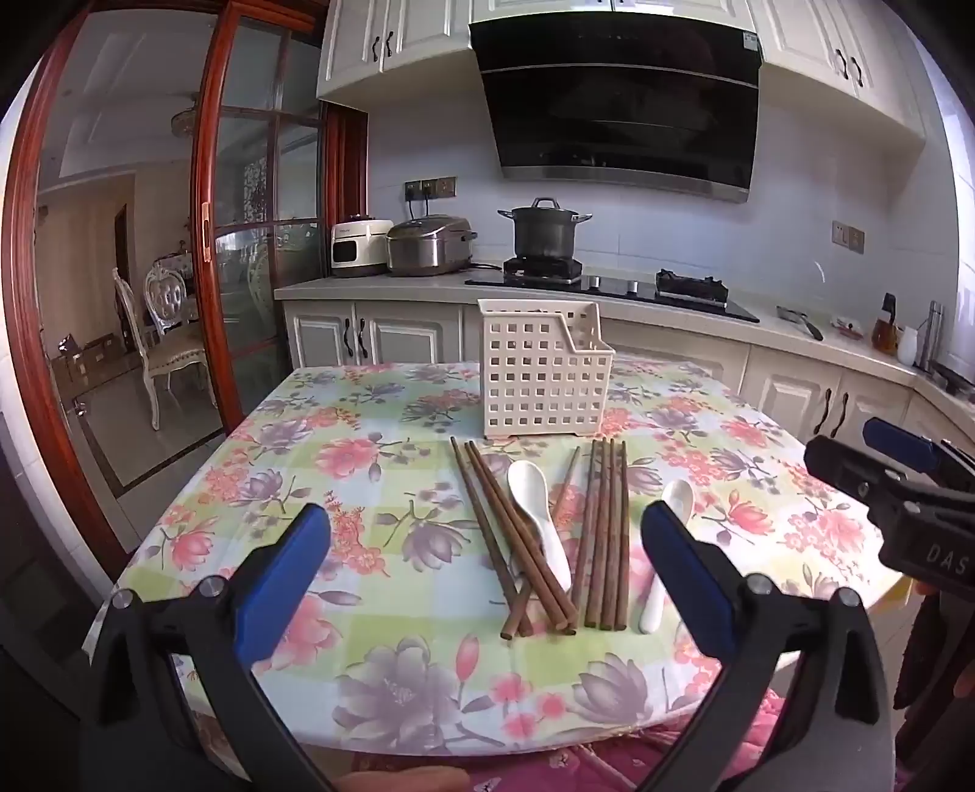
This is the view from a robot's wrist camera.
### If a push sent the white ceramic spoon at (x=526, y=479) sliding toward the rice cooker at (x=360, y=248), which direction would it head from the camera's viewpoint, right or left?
Left

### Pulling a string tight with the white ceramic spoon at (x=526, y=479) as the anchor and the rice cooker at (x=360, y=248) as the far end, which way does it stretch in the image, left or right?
Left

